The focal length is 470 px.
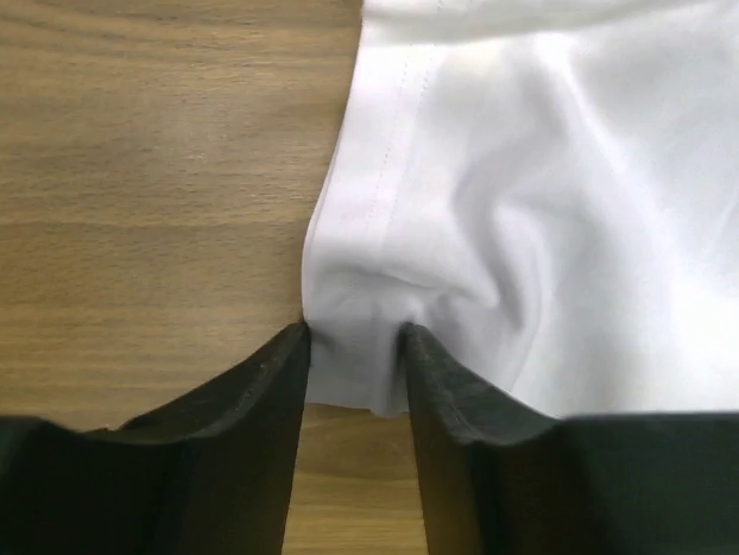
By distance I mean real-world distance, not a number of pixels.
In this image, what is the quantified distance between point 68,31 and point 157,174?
44 mm

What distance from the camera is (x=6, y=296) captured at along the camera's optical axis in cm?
15.3

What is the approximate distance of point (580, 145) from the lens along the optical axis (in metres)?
0.130

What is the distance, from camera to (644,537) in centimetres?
2.8

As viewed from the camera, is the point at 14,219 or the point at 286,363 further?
the point at 14,219

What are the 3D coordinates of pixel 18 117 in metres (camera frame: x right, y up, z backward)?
(-0.104, 0.048, -0.138)

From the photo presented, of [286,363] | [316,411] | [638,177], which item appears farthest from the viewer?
[316,411]

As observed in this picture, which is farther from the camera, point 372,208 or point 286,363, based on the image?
point 372,208

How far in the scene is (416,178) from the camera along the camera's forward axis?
137 millimetres

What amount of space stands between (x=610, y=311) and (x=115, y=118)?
0.160 meters

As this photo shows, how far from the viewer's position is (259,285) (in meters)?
0.148

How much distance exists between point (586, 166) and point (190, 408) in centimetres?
11.9

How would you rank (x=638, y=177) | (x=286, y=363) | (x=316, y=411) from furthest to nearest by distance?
1. (x=316, y=411)
2. (x=638, y=177)
3. (x=286, y=363)

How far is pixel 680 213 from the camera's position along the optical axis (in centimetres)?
13.5

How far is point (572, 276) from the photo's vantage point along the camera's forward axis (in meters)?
0.142

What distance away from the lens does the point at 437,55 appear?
0.128 meters

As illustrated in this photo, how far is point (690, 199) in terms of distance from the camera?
0.134 m

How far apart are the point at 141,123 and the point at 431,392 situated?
11.4 cm

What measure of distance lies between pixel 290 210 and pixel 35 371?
0.107m

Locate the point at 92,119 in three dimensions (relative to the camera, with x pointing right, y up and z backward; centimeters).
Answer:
(-8.2, 4.7, -13.7)

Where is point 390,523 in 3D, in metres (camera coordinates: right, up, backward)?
(0.008, -0.091, -0.170)

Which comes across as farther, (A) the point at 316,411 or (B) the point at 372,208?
(A) the point at 316,411

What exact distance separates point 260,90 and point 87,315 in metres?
0.093
